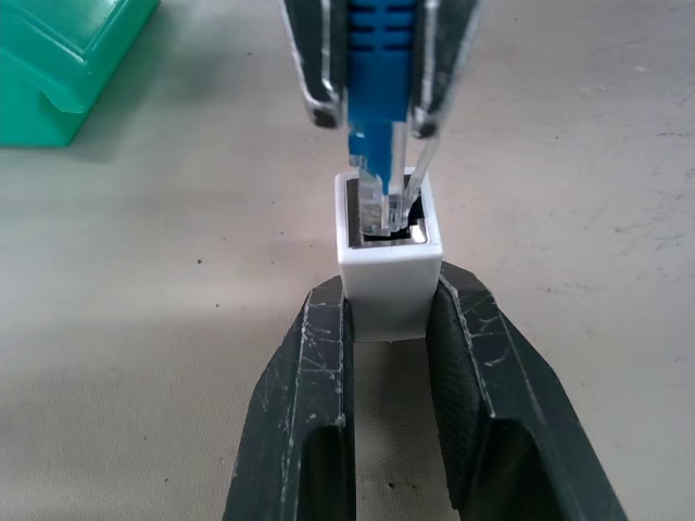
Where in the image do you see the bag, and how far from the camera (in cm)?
Not found
